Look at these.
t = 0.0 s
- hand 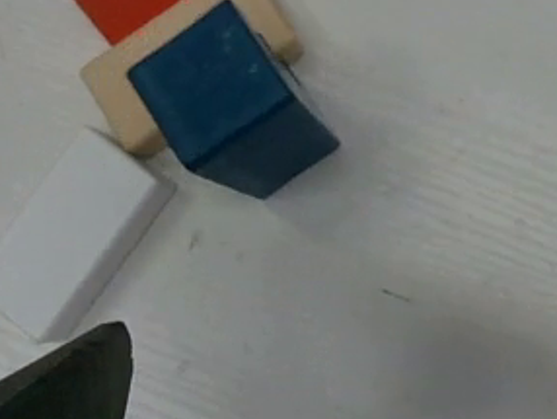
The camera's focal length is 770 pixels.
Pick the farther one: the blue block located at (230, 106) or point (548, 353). Point (548, 353).
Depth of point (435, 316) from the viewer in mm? 211 mm.
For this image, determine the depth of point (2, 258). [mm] 235 mm.
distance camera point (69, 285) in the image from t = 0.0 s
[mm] 233 mm.
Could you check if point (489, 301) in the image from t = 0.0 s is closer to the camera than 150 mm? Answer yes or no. No.
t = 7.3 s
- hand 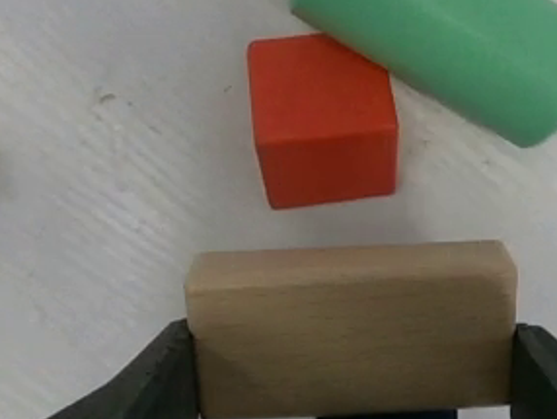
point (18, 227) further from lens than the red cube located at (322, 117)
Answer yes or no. Yes.
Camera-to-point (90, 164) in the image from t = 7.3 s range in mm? 179 mm.
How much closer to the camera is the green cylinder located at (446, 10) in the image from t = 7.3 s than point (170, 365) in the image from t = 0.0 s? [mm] 87 mm.
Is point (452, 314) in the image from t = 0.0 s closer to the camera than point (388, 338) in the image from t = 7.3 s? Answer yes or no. No.
